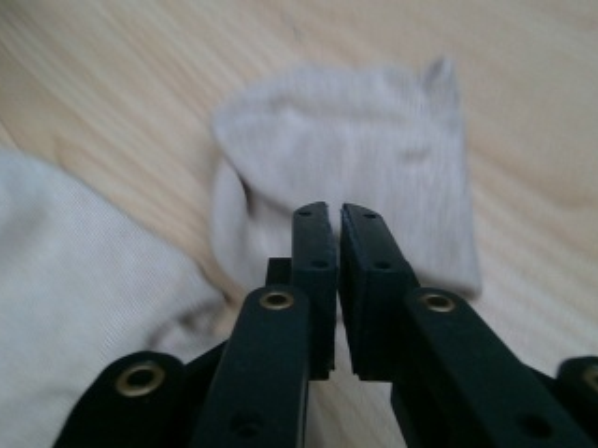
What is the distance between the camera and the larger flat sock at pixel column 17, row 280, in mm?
121 mm.
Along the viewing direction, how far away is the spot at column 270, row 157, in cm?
12.8 cm.
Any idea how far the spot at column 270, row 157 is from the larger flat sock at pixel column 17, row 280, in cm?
8.5 cm.
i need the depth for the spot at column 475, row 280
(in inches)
5.0 in.
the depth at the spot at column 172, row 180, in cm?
14.3 cm.
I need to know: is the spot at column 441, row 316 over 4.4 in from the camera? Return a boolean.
False
